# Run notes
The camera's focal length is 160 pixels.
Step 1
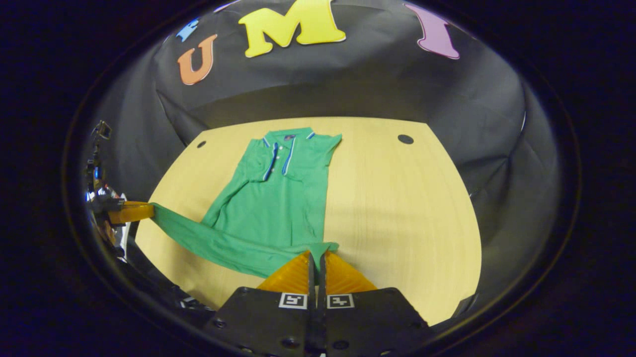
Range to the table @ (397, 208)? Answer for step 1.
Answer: 11.6 inches
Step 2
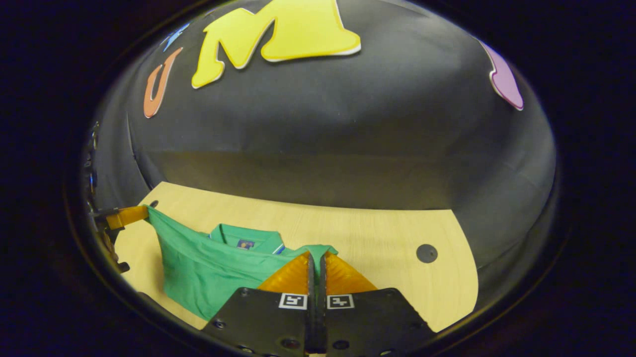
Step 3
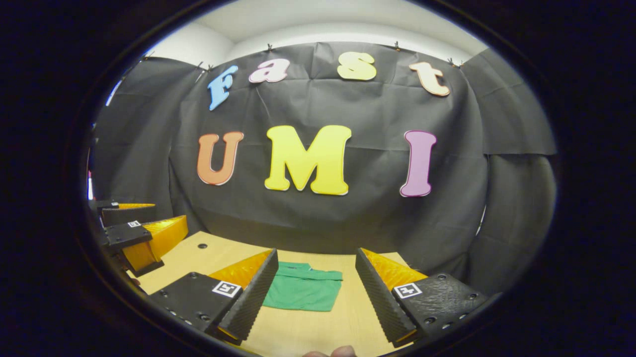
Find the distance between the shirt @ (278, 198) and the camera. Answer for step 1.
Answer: 13.4 inches
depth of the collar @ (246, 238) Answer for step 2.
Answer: 11.5 inches
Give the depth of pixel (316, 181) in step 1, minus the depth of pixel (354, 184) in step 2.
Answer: 2.2 inches
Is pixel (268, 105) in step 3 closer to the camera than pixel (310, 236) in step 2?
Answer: no
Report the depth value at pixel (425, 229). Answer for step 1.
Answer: 9.9 inches
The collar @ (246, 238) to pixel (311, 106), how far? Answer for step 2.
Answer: 12.2 inches
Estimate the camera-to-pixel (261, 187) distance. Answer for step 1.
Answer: 14.5 inches
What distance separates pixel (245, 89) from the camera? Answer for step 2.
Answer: 7.6 inches
